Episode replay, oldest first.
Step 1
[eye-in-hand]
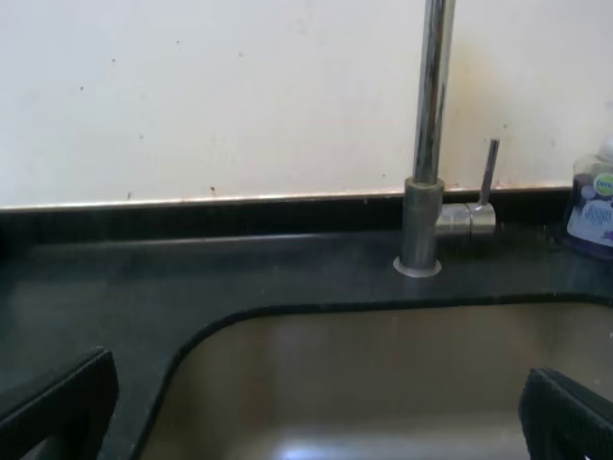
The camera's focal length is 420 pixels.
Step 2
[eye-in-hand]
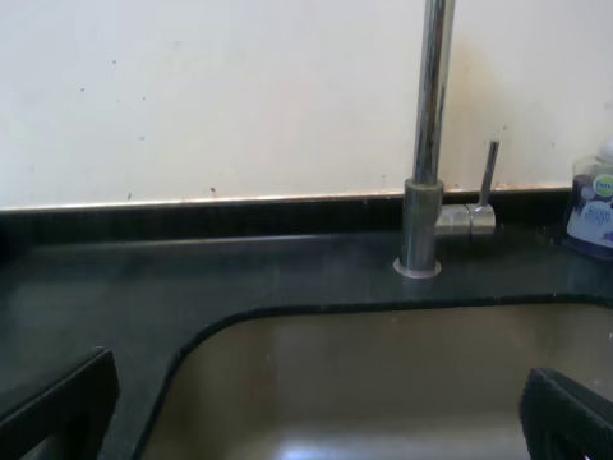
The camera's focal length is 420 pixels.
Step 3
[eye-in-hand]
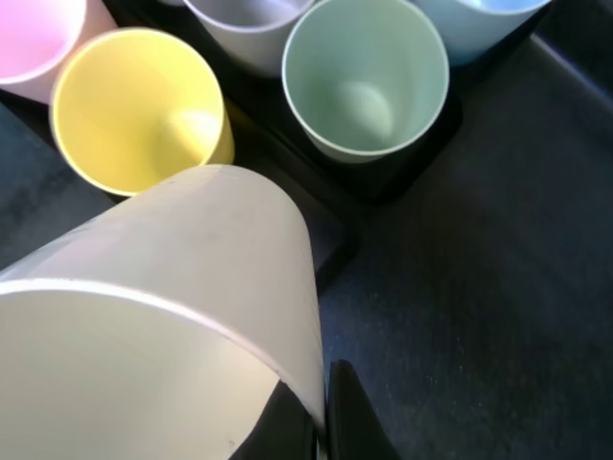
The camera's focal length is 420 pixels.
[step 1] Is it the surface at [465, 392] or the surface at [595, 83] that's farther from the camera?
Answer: The surface at [595, 83]
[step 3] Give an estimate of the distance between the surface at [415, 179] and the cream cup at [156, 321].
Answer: 0.193 m
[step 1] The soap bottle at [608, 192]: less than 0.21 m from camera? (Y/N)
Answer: N
